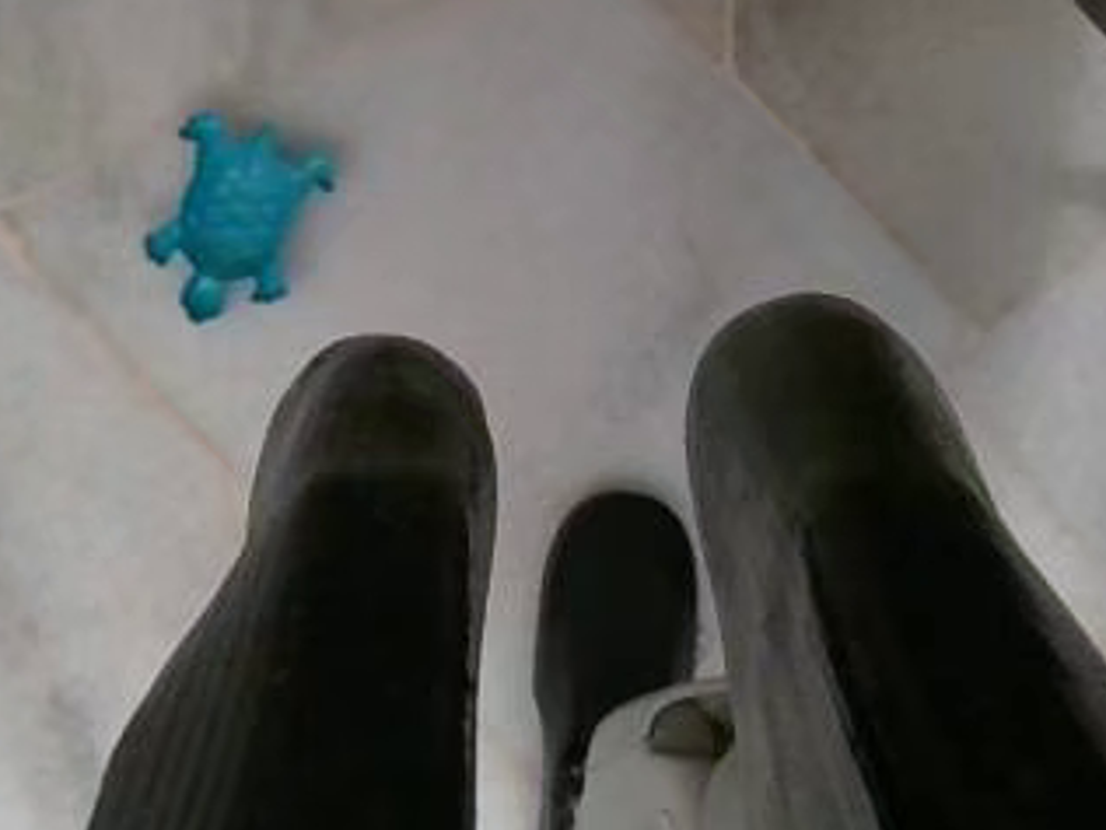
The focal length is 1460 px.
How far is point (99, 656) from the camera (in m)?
0.643
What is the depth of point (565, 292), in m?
0.649
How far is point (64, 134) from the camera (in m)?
0.650
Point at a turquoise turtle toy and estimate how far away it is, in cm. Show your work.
Location: (232, 211)
Opposite edges: (187, 313), (268, 131)
Apparent span = √((268 - 187)² + (313 - 131)²) = 199 px
Physical span ≈ 8.8 cm
Distance from the camera = focal length · physical span / apparent span = 1460 · 8.8 / 199 = 64.6 cm
